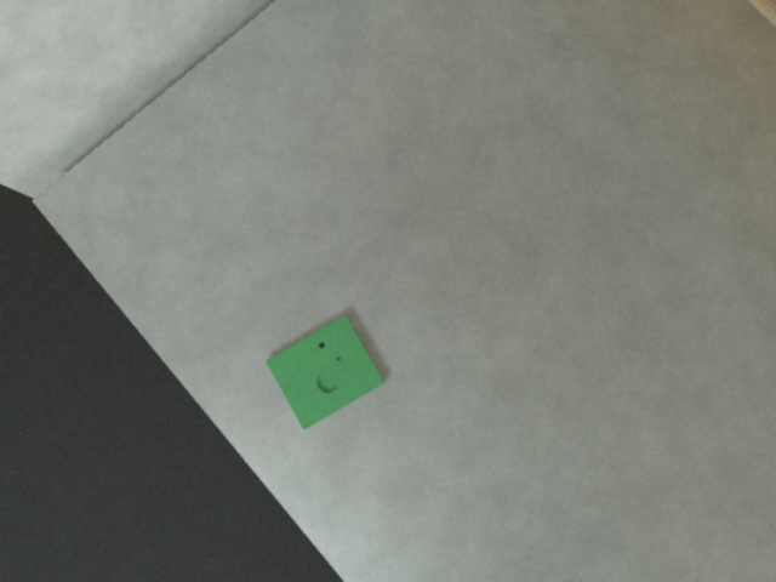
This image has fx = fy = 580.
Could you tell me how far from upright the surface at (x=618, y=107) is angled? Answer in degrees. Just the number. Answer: 90
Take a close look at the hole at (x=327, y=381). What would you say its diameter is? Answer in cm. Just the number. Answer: 3.1
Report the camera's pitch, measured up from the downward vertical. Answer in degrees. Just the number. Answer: 7
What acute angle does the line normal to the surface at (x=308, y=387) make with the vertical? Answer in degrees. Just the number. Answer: 0
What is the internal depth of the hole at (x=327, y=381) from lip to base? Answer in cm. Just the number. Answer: 0.4
